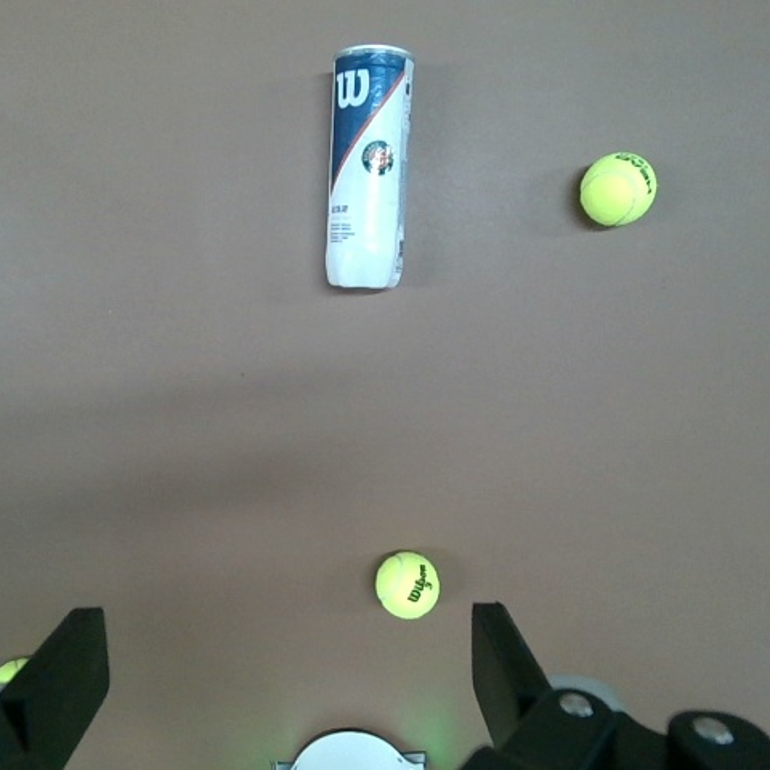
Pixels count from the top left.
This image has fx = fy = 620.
Grasp planning: width of the can?
A. 272 mm
B. 138 mm
C. 70 mm
C.
what length is the can
A. 212 mm
B. 357 mm
C. 600 mm
A.
